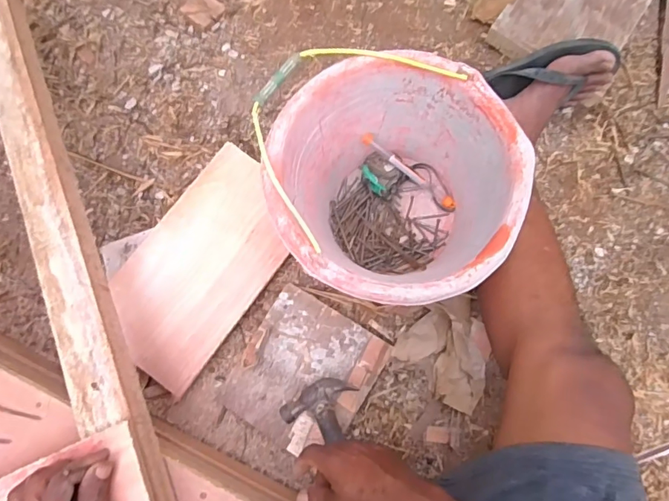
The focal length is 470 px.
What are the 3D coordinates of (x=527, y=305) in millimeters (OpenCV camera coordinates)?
(220, 63, 529)

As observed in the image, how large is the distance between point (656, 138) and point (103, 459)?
0.900 m

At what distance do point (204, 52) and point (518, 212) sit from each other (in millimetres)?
613

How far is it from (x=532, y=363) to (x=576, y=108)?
0.503m

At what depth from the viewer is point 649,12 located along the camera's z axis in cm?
83.8

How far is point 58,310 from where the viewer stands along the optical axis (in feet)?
1.738

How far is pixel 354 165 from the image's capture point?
2.392 ft

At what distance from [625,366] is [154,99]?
0.840 m

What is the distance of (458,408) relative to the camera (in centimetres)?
64.0

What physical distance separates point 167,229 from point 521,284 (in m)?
0.495

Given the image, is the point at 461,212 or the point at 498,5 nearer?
the point at 461,212

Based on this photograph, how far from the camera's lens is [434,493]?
420mm

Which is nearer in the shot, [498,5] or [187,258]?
[187,258]

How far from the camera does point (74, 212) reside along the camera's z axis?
0.568 m

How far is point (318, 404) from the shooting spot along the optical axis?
2.010 feet

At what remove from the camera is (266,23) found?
0.829 meters

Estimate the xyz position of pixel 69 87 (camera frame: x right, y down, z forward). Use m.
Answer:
(-0.453, -0.278, 0.801)

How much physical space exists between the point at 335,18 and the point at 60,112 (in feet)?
1.625

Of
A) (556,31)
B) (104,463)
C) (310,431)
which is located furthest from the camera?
(556,31)

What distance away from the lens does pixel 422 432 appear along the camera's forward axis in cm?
64.3

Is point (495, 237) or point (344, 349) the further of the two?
point (344, 349)

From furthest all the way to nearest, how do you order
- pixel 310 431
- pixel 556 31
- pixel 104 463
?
1. pixel 556 31
2. pixel 310 431
3. pixel 104 463

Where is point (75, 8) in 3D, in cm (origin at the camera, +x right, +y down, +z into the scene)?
(-46.6, -43.6, 84.3)
